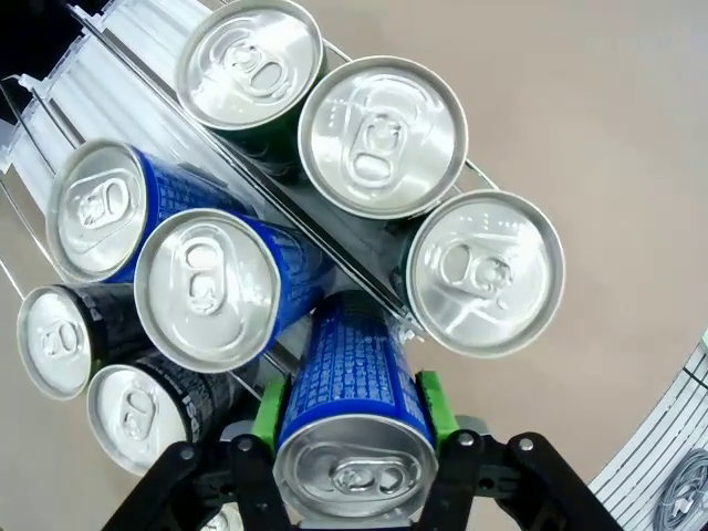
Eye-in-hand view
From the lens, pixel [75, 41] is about 24.7 cm away.
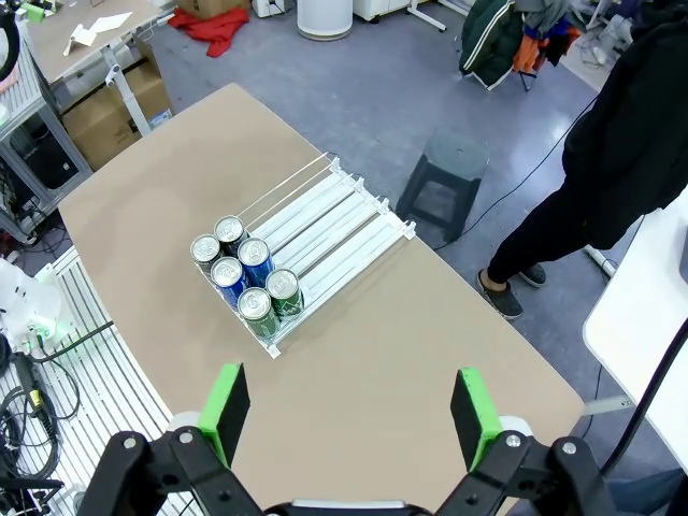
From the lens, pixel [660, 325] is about 72.5 cm away.
